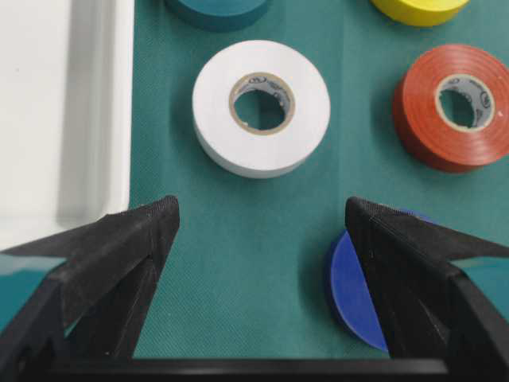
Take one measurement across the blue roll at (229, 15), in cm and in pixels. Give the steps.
True span ~ 4.9 cm
Edges: (178, 15), (261, 15)
Span in pixels = 261 - 178 = 83 px
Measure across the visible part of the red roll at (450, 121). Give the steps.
True span ~ 7.5 cm
Edges: (450, 44), (450, 171)
Span in pixels = 171 - 44 = 127 px
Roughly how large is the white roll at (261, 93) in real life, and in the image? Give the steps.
True span ~ 7.7 cm
Edges: (261, 40), (261, 177)
Span in pixels = 177 - 40 = 137 px
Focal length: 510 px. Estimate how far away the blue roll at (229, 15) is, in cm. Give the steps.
Depth = focal length * true span / span in pixels = 510 * 4.9 / 83 = 30.1 cm
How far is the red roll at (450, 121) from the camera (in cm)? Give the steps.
Depth = focal length * true span / span in pixels = 510 * 7.5 / 127 = 30.1 cm
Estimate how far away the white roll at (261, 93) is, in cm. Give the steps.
Depth = focal length * true span / span in pixels = 510 * 7.7 / 137 = 28.7 cm
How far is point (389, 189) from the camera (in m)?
0.293
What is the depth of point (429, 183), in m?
0.296
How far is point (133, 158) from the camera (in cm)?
28.0
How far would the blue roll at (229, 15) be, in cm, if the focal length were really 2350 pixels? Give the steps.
Depth = focal length * true span / span in pixels = 2350 * 4.9 / 83 = 138.7 cm
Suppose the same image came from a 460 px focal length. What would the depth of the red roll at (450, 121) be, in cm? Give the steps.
Depth = focal length * true span / span in pixels = 460 * 7.5 / 127 = 27.2 cm
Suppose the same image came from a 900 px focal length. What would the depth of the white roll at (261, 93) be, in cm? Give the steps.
Depth = focal length * true span / span in pixels = 900 * 7.7 / 137 = 50.6 cm
